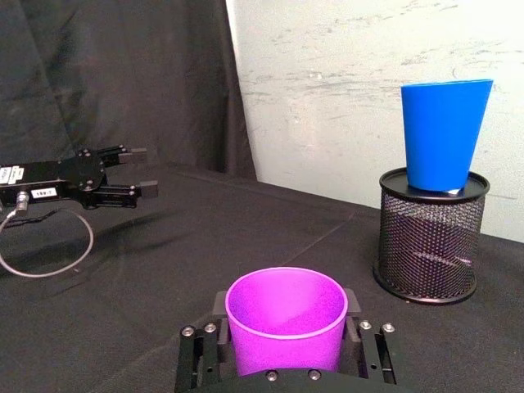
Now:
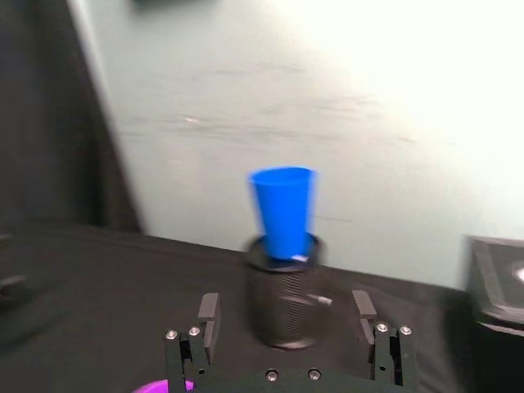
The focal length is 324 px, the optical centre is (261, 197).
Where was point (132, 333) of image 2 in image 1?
[244, 258]
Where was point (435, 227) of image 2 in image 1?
out of view
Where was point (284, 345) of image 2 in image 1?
[413, 296]
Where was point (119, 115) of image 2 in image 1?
[247, 74]
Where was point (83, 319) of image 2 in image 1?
[200, 240]
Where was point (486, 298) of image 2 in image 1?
out of view
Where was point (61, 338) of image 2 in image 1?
[181, 251]
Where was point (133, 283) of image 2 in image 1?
[247, 219]
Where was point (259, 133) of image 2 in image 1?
[394, 87]
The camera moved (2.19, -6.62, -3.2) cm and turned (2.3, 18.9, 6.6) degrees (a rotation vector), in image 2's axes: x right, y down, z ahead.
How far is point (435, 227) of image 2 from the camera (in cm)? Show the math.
In image 1: out of view, so can't triangulate
Depth ≈ 64.2 cm
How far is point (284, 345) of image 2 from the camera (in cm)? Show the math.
In image 1: (413, 296)
Lens distortion: small
Corrected for the turn = (413, 296) rotated by (-2.3, -18.9, -6.6) degrees = (307, 289)
Parallax in y = 289 - 345 = -56 px
Pixels from centre = 289 - 197 = 92 px
Depth = (focal length × move down - pixels from centre × move ahead) / parallax = (324 × (-6.62) - 92 × (-3.2)) / (-56) = (-2144.88 - (-294.4)) / (-56) = -1850.48 / (-56) = 33.0 cm
